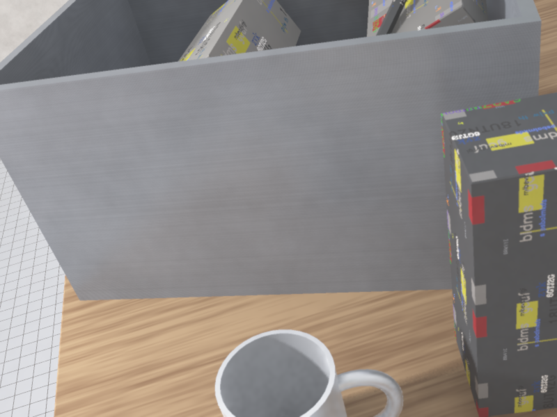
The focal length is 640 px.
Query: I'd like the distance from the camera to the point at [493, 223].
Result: 0.325 meters
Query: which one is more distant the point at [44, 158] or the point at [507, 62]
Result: the point at [44, 158]
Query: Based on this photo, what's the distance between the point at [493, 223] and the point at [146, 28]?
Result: 0.534 meters
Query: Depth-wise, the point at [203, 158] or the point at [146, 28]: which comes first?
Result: the point at [203, 158]
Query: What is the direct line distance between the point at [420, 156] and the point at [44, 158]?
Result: 0.288 meters
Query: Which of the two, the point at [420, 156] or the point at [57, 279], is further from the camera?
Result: the point at [57, 279]
